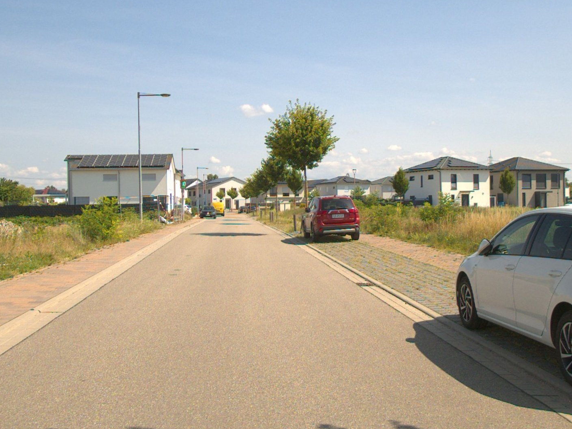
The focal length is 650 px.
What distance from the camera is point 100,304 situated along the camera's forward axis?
9.88 metres

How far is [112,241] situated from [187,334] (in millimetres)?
16219

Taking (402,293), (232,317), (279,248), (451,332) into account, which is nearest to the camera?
(451,332)

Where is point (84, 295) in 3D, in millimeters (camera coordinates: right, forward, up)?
(-3345, 10809, -1285)

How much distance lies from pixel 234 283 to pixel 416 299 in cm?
371

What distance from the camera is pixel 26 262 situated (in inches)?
575

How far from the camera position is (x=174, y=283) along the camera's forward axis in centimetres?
1251

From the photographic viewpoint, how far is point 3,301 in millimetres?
9892

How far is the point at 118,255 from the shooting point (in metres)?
18.5

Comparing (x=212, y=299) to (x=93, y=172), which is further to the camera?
(x=93, y=172)

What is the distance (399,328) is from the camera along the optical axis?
8232mm

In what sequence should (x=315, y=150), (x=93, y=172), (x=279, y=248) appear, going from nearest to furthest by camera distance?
(x=279, y=248) < (x=315, y=150) < (x=93, y=172)

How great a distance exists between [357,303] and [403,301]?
80 centimetres

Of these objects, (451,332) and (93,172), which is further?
(93,172)

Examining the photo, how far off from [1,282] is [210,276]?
13.2 feet

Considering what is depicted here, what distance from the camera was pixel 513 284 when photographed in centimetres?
677

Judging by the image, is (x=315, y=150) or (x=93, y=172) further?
(x=93, y=172)

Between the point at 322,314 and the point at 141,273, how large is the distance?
6170 millimetres

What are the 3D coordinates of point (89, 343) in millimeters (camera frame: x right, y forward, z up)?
(-2150, 7142, -1348)

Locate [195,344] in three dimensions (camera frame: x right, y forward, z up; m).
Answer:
(-1.00, 7.29, -1.37)

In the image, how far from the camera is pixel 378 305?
32.7ft

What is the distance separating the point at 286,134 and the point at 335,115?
3251 millimetres

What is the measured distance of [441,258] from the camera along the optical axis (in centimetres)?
1674
